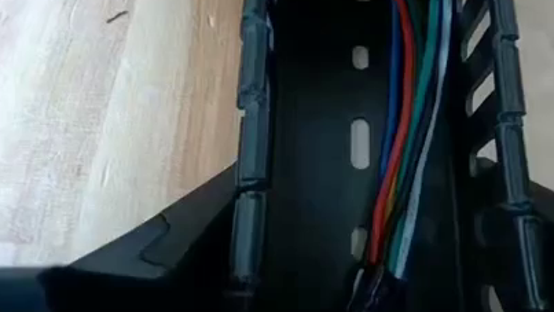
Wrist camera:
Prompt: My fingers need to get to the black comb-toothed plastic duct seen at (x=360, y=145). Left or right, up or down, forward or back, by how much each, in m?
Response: Left 0.001 m; up 0.007 m; forward 0.004 m

